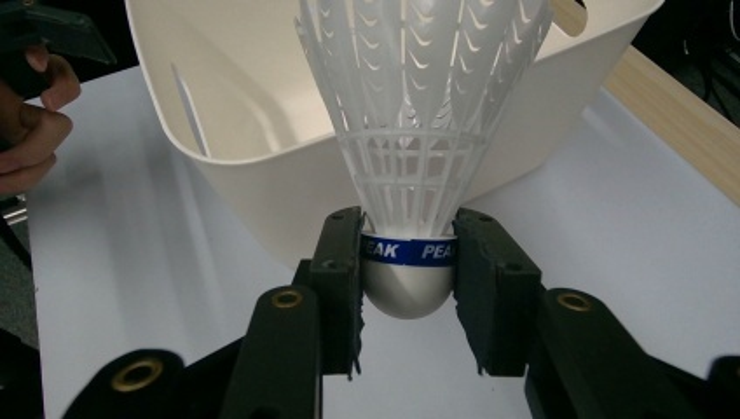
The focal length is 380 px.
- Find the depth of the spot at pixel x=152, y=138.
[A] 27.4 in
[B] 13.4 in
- B
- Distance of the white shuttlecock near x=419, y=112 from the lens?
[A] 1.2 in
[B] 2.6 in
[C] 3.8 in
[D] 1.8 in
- B
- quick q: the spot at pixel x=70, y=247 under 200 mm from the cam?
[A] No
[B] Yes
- A
